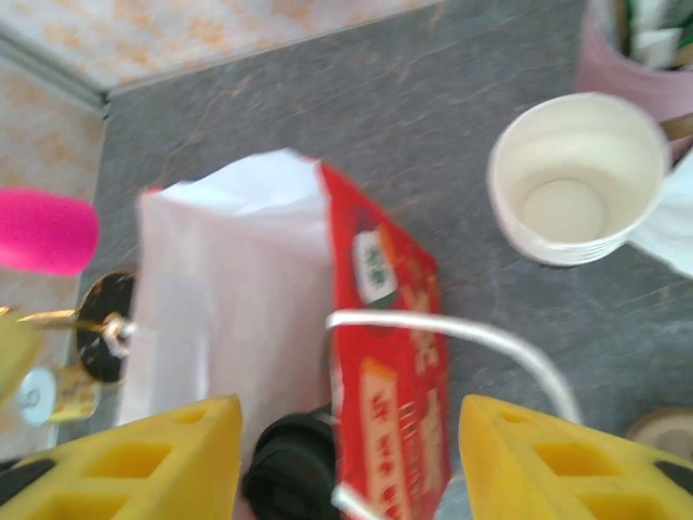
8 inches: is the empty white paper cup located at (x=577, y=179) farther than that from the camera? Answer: yes
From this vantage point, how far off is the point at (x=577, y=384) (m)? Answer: 0.363 metres from the camera.
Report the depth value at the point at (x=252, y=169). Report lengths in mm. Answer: The camera is 210 millimetres from the point at (x=252, y=169).
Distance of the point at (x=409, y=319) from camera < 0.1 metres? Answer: no
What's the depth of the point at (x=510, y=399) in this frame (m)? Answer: Roughly 0.382 metres from the viewpoint.
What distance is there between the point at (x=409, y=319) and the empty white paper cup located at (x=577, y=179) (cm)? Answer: About 18.2 centimetres apart.
